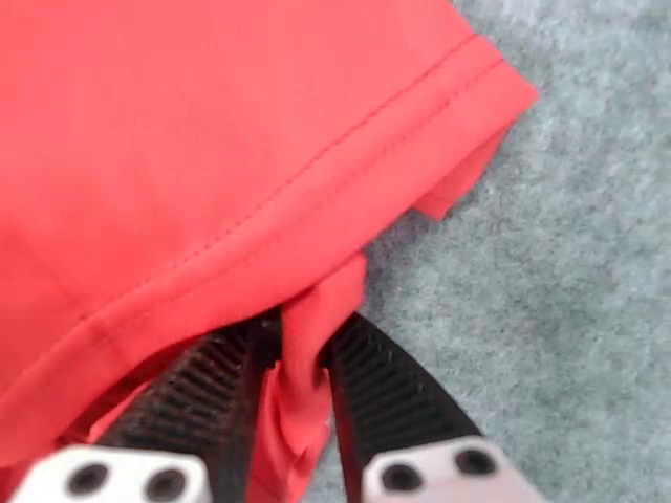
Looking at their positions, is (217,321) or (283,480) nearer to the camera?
(217,321)

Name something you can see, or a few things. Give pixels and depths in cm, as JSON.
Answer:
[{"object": "red shirt", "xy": [211, 147], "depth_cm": 10.6}]

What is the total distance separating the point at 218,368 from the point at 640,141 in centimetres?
11.1

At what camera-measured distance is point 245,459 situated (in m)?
0.098

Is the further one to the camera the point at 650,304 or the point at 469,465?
the point at 650,304

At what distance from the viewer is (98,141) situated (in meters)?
0.108

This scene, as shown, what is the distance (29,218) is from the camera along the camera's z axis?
0.364 feet

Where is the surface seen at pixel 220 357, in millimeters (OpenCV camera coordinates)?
(-24, 25, 103)

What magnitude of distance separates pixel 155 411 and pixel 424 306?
0.071 meters

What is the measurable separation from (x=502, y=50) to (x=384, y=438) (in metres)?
0.087

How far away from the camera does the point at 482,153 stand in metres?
0.109

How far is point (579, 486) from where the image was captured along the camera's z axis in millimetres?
145

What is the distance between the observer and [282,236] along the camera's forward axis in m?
0.103

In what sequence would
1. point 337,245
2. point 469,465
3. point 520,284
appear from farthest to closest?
point 520,284 → point 337,245 → point 469,465

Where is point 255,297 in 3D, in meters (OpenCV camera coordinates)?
(-0.017, 0.012, 0.107)

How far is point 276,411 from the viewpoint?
0.123 metres

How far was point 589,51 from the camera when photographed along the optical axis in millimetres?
109

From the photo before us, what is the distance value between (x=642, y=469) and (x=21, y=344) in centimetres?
17.8
